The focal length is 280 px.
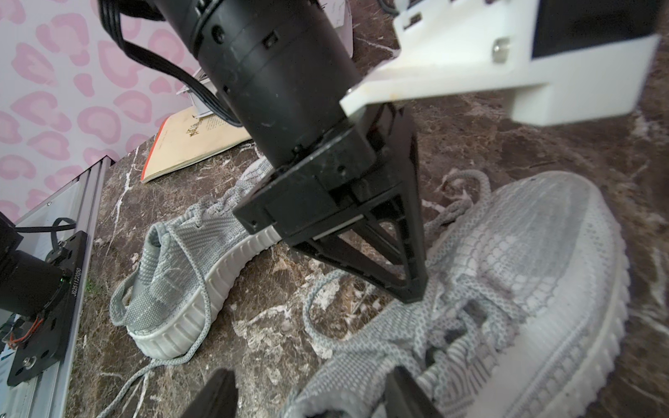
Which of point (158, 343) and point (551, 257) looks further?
point (158, 343)

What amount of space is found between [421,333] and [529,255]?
75 mm

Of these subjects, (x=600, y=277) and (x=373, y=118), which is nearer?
(x=373, y=118)

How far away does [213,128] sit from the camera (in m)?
0.429

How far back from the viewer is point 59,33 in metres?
0.430

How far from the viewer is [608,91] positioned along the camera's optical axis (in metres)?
0.095

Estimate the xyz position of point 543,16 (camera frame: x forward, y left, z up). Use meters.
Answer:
(0.088, -0.058, 0.050)

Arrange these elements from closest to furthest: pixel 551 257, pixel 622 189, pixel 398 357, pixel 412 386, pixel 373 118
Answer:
pixel 412 386 < pixel 373 118 < pixel 398 357 < pixel 551 257 < pixel 622 189

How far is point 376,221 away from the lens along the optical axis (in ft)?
0.424

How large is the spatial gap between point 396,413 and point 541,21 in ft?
0.377

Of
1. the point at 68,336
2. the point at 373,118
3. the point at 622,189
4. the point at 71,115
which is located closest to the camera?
the point at 373,118

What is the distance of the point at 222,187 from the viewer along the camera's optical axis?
1.161ft

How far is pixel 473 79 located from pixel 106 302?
1.323ft

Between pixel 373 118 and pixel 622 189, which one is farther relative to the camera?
pixel 622 189

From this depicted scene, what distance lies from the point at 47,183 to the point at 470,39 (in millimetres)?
767

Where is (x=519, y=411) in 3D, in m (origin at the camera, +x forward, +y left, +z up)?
(0.128, -0.080, -0.084)

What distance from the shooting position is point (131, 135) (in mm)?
554

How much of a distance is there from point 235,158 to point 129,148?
1.170 feet

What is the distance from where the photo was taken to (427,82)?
0.100m

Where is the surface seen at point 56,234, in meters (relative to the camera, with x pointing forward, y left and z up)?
(0.385, 0.427, -0.035)

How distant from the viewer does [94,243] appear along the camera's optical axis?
38.4 centimetres

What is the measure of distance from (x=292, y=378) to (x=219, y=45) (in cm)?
19.5

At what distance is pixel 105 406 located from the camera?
22.6 centimetres
